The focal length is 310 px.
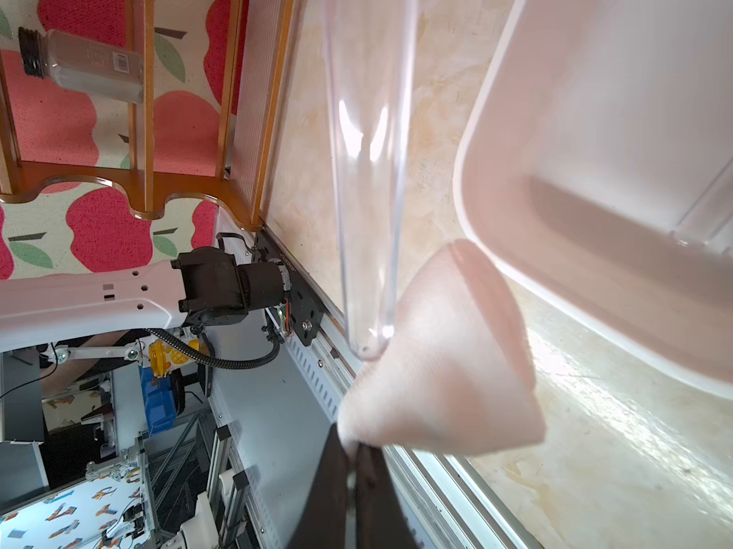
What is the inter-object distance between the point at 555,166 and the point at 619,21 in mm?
71

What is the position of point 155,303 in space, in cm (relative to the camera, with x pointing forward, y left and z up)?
(30.9, 22.1, -2.8)

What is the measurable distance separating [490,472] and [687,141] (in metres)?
0.23

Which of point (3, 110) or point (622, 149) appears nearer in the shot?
point (622, 149)

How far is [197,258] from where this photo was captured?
0.35 metres

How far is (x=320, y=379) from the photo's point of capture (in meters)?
0.41

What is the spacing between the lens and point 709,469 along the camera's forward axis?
6.57 inches

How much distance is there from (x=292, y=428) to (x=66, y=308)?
1.102ft

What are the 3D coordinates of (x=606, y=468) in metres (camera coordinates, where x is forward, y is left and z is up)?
(0.197, -0.143, -0.108)

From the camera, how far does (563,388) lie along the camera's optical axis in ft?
0.69

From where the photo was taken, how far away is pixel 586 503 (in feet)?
0.68

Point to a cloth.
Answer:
(444, 371)

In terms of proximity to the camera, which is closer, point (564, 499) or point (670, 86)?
point (670, 86)

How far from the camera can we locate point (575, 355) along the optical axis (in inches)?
7.95

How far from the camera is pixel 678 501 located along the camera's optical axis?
17.7 centimetres

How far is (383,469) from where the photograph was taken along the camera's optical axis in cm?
7.6

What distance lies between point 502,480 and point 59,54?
1.853 ft

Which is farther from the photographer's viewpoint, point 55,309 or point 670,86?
point 55,309
